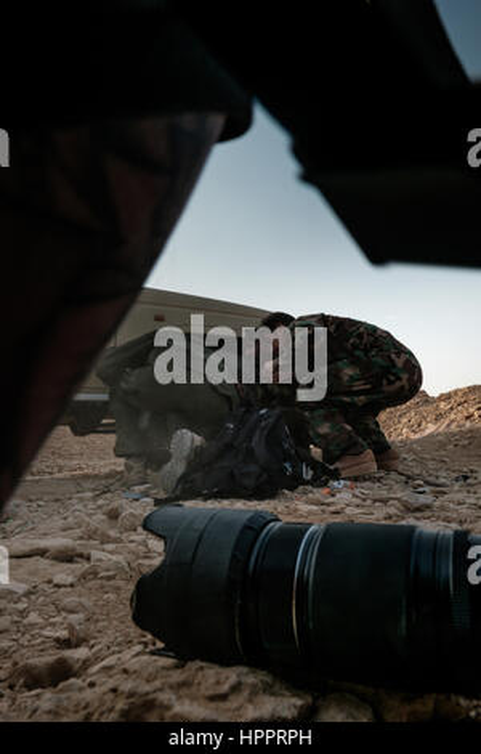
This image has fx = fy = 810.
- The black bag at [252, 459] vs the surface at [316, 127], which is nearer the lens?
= surface at [316, 127]
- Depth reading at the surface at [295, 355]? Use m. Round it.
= 3.3
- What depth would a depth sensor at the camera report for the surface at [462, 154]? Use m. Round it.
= 1.2
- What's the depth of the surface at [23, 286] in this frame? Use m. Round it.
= 1.2
